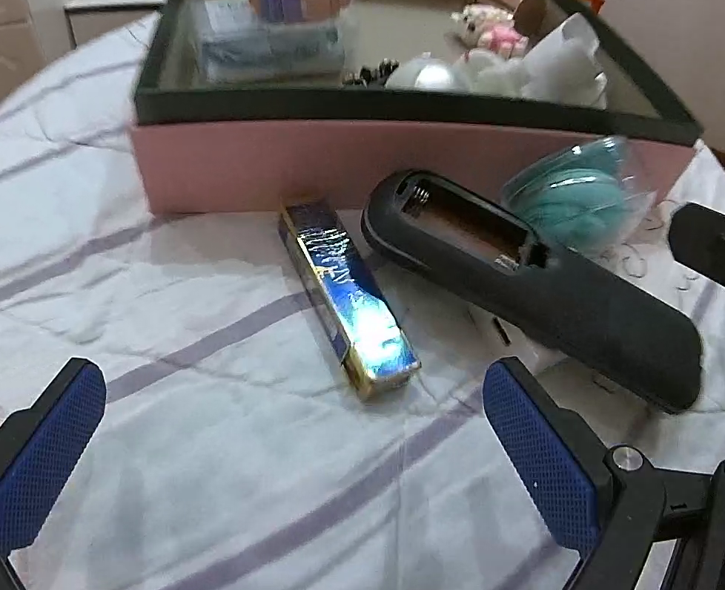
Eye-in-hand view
Query: I'm wondering how far the spot at (600,422) is from the spot at (370,186). Report lengths in centimetres. Round it. Write numbers in words.
Result: Thirteen centimetres.
Query: Give me the direct distance from the pink storage box at (376,172) to the spot at (50,178). Report lengths in centimetres. Round it. Write numbers in words.
Result: Fifteen centimetres.
Query: The spot at (369,253) to the spot at (267,410), how far in centimetres? Round it. Write numbers in words.
Result: Seven centimetres.
Query: what is distance between the spot at (287,277) and the spot at (497,244)
Report lengths in centimetres. Round it. Write numbers in words.
Result: Eight centimetres.
Query: Depth reading at the spot at (267,410) in centimetres? Round it. Write numbers in words.
Result: Fourteen centimetres.
Query: How far into the scene is the pink storage box at (376,172), counting from the camera in centimetres? Round it. Write numbers in words.
Result: Seventeen centimetres.
